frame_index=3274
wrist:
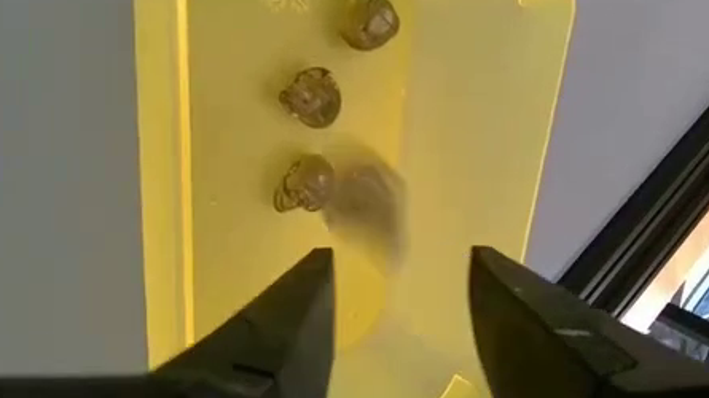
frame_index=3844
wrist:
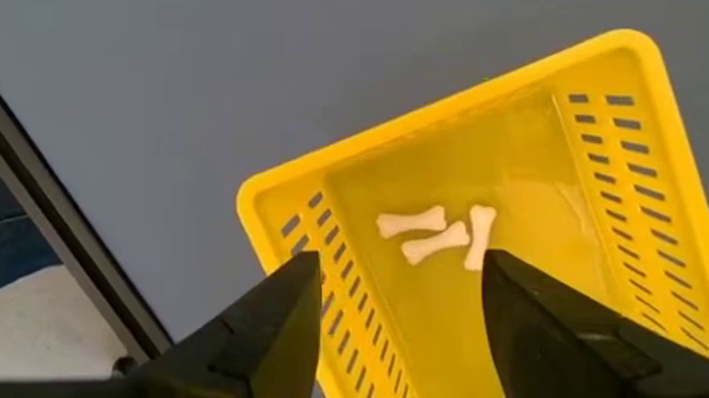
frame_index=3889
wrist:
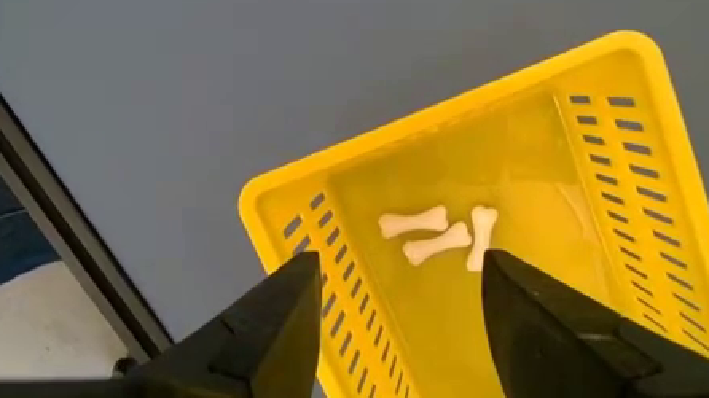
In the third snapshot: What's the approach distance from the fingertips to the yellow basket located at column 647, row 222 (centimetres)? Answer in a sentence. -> The gripper's remaining advance to be level with the yellow basket located at column 647, row 222 is 4.5cm.
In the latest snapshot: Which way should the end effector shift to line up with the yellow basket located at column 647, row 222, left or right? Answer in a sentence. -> To line up with the yellow basket located at column 647, row 222, the gripper must shift right.
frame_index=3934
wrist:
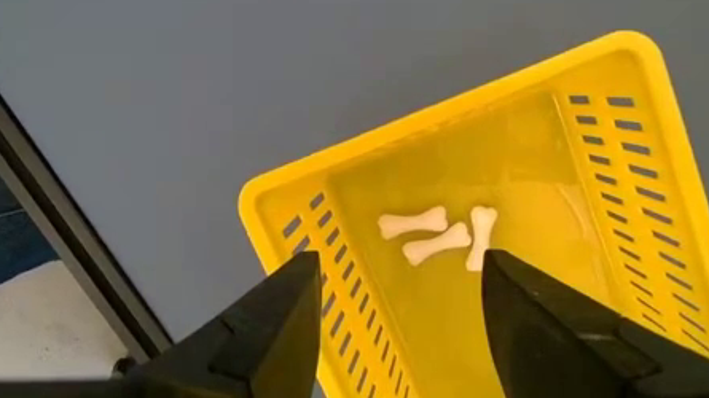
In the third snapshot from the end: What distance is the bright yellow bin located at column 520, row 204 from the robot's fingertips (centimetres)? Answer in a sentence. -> Measured at the fingertips, my distance to the bright yellow bin located at column 520, row 204 is 9.6cm.
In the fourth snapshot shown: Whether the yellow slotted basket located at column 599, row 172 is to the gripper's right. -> Yep
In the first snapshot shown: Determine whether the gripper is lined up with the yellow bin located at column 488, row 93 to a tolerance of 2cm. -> Nope
